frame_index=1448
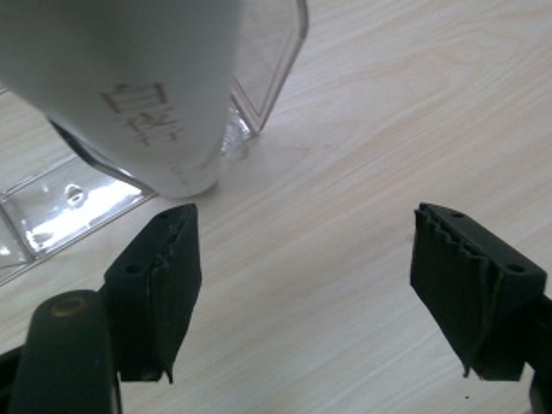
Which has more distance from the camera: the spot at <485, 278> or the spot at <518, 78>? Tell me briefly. The spot at <518, 78>.
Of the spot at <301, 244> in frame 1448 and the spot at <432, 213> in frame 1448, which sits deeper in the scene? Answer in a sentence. It's the spot at <301, 244> in frame 1448.
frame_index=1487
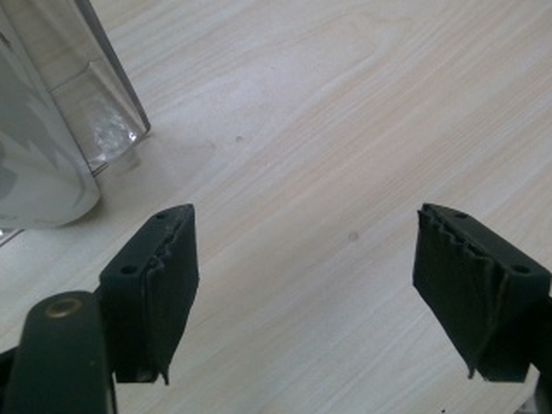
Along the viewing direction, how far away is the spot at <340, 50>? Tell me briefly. Somewhere near 21.9 cm.
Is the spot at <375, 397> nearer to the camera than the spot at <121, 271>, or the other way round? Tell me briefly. the spot at <121, 271>
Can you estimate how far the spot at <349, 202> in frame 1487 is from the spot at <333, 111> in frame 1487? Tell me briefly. Around 5.3 cm, point to point.
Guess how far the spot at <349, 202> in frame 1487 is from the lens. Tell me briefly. 21.6 cm from the camera.
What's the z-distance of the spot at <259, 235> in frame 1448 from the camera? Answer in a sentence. It's roughly 24.3 cm from the lens.
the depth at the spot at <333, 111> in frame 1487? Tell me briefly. Estimated at 21.6 cm.
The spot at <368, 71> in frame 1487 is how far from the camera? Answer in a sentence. Its depth is about 22.2 cm.
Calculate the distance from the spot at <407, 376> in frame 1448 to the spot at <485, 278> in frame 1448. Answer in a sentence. I get 21.4 cm.
